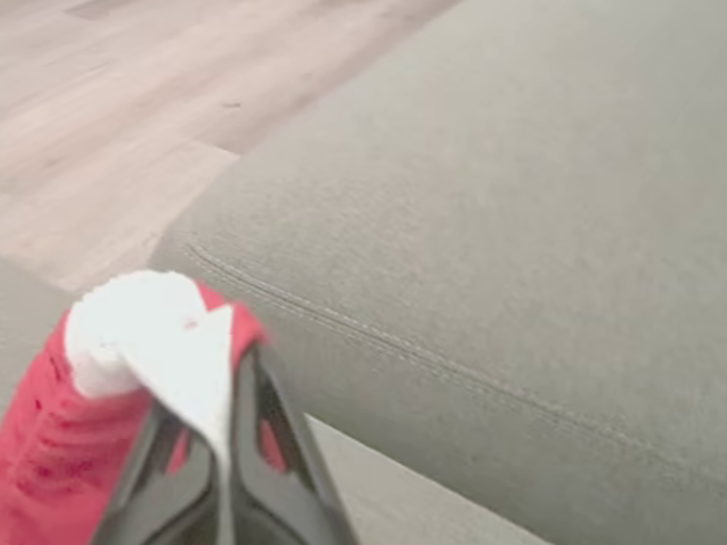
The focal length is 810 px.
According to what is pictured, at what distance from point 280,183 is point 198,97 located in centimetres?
94.8

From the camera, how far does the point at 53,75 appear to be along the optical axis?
57.64 inches

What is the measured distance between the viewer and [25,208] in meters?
1.110

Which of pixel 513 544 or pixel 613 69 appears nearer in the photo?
pixel 513 544

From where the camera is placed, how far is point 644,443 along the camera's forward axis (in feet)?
1.428

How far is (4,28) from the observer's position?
163.0 centimetres

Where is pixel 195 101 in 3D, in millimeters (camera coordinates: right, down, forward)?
(-303, -308, 1437)

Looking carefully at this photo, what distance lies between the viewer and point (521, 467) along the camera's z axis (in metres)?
0.450

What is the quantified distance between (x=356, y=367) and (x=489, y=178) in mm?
170

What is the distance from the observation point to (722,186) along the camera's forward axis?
587mm

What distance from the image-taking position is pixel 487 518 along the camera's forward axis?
33.7cm

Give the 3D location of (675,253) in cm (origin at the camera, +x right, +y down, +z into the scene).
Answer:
(18.2, -1.0, 52.0)

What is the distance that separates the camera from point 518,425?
17.79 inches

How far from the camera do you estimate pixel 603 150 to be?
615 millimetres

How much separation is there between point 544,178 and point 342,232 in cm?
14.8

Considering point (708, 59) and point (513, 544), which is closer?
point (513, 544)

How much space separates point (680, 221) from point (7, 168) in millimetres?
990

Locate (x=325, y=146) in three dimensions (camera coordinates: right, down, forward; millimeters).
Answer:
(-29, -94, 607)

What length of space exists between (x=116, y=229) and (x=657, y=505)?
0.844m
